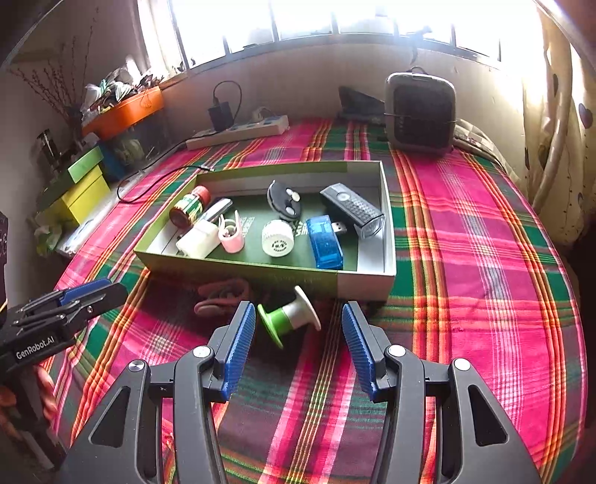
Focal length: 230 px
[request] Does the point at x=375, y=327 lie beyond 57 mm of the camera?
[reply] yes
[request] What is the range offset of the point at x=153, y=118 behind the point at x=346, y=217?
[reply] 300 mm
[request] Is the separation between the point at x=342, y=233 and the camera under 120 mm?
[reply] no
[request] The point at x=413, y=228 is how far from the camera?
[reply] 203 mm
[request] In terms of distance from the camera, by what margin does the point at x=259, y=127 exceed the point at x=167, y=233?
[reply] 193 mm
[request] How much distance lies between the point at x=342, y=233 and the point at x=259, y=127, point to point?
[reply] 360 mm
